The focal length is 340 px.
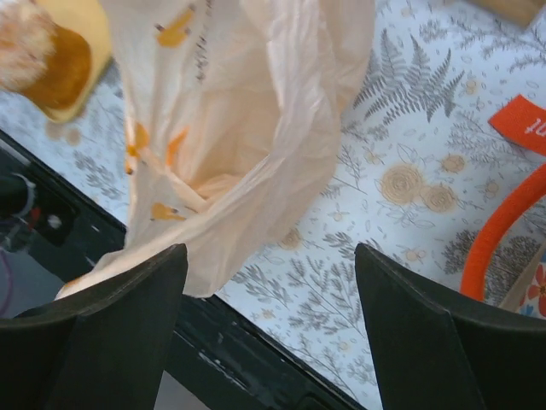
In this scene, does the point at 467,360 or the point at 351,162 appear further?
the point at 351,162

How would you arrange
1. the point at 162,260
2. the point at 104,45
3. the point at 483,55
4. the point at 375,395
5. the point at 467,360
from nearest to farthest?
1. the point at 467,360
2. the point at 162,260
3. the point at 483,55
4. the point at 375,395
5. the point at 104,45

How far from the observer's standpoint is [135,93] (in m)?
0.28

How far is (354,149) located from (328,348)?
0.23 metres

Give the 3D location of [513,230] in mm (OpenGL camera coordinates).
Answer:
(242, -22, -335)

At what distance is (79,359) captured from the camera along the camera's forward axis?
0.07 m

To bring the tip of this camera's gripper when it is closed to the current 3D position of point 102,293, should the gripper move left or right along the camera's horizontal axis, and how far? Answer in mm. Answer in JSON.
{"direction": "left", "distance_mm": 44}

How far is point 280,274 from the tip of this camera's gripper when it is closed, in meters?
0.26

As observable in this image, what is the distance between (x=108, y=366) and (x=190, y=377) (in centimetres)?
41.1

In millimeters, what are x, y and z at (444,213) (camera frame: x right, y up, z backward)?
(182, -5, -353)

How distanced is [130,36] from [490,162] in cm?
35.8

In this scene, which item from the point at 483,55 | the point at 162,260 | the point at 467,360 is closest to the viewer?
the point at 467,360

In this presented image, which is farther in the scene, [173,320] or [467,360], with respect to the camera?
[173,320]

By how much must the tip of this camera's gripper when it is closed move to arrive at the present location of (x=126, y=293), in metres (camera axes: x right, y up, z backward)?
(-0.038, -0.004, 0.059)

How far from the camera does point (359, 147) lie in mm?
377

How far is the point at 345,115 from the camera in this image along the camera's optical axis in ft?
1.25

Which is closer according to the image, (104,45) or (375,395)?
(375,395)

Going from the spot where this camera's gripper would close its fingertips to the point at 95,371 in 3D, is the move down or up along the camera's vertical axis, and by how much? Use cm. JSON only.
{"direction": "down", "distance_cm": 1.8}

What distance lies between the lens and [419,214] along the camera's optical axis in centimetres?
36.0

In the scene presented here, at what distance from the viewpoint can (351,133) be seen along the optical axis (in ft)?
1.25

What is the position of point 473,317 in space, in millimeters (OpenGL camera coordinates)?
(43, -23, -72)

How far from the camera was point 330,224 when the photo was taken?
38.7 centimetres

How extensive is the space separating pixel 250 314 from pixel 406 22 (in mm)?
381

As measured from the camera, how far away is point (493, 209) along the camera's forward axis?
340mm

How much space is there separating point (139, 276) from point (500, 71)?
1.290 ft

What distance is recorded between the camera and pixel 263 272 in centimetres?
41.1

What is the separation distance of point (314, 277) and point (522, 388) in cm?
34.3
